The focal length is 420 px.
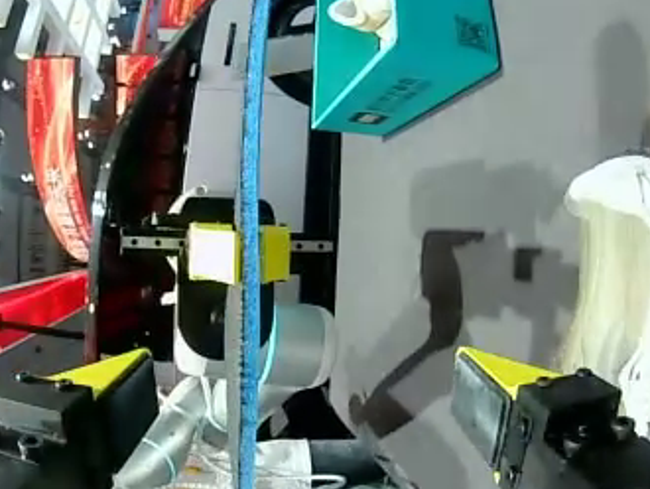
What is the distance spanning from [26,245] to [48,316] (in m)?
1.186

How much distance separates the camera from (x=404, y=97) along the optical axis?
0.553 meters

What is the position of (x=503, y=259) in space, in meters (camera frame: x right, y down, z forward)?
(0.200, 0.019, 0.439)

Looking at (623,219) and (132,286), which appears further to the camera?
(132,286)

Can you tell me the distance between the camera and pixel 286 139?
8.864ft

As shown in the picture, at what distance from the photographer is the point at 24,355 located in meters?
5.092

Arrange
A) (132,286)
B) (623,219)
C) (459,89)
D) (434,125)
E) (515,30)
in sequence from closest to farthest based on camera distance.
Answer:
(623,219) → (515,30) → (459,89) → (434,125) → (132,286)

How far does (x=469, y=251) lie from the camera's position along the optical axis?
0.505 meters

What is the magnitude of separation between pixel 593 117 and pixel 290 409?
2612mm

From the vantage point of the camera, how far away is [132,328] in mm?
2552

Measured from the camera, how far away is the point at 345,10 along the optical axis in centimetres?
65.8

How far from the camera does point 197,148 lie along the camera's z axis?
2.541 metres

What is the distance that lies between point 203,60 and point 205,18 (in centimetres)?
33.7

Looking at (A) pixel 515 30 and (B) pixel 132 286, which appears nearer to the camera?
(A) pixel 515 30

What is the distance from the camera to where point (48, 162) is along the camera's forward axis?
5.190 metres

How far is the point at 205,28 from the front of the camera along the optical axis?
8.324ft

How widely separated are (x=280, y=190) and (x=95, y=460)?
8.766ft

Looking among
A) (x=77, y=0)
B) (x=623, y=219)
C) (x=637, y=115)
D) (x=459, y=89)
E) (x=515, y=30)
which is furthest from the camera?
(x=77, y=0)

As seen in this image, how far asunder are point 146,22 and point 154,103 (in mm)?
4586

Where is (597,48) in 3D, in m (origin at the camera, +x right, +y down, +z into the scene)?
(0.251, -0.169, 0.287)

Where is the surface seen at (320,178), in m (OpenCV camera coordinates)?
(-0.032, -0.442, 2.776)

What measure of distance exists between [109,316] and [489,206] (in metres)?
2.627

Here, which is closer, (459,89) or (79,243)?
(459,89)
